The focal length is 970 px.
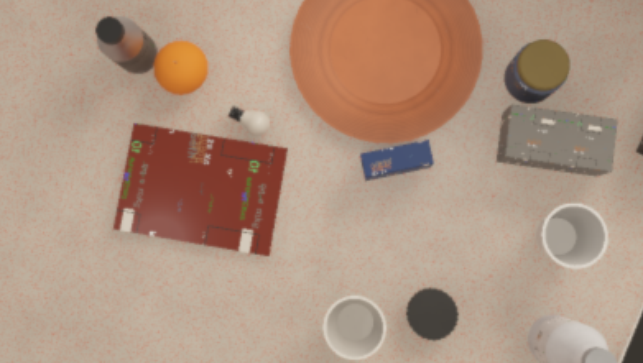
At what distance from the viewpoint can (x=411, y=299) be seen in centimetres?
114.7

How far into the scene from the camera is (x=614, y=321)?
45.72 inches

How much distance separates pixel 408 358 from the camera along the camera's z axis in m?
1.169

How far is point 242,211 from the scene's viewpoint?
3.869 ft

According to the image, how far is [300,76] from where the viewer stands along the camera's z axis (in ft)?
3.877

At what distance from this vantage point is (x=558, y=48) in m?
1.081
